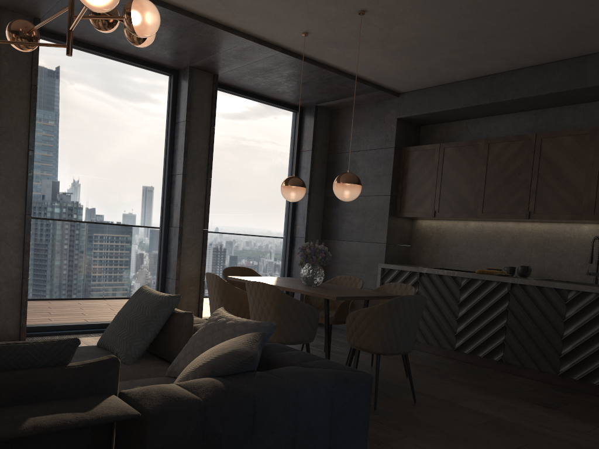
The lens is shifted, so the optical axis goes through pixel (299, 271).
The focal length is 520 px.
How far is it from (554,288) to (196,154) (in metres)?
4.03

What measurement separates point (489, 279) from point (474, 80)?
2.17 m

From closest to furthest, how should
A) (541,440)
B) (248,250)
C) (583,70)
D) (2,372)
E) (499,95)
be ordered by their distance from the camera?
(2,372), (541,440), (583,70), (499,95), (248,250)

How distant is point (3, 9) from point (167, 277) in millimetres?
3029

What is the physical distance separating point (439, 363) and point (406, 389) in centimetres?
119

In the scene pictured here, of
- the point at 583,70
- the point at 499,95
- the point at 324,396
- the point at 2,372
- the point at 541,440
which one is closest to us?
the point at 2,372

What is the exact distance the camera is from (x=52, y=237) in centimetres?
529

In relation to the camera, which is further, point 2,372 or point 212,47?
point 212,47

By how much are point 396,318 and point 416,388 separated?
0.98 meters

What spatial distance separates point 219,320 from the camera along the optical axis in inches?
110

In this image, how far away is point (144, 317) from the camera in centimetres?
307

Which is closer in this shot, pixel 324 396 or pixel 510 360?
pixel 324 396

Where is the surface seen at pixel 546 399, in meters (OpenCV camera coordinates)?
(2.05, 1.06, 4.29)

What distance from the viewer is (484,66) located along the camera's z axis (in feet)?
17.2

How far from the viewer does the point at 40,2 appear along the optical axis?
4390mm

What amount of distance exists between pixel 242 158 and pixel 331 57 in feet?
6.27

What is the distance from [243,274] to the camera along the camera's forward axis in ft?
18.0

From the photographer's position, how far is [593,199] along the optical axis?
189 inches

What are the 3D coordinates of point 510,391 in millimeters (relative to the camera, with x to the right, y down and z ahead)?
(1821, 1036, 4449)

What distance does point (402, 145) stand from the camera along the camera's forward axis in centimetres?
648

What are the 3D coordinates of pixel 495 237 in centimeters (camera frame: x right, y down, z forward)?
(223, -40, 589)

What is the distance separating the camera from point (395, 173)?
6.45 m

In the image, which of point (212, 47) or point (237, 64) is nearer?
point (212, 47)
